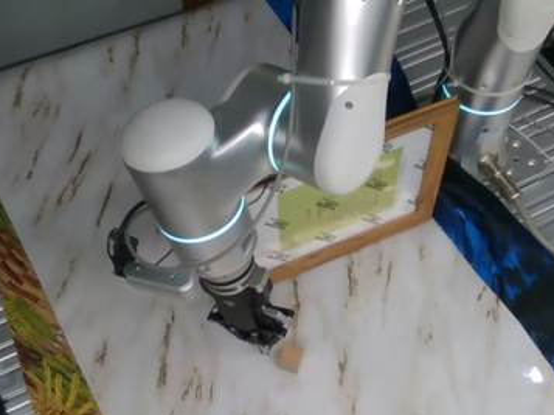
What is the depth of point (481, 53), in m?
0.984
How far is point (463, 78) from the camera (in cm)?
103.7
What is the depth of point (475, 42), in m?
0.981
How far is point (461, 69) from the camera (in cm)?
102.9
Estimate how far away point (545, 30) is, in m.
0.951
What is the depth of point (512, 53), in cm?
96.8
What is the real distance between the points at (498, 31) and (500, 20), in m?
0.021
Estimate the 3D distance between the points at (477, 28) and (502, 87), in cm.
10.1
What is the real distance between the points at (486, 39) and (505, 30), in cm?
3.7
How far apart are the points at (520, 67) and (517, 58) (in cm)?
2.4
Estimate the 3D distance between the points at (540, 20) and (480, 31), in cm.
8.0
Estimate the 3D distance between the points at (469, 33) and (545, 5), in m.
0.116
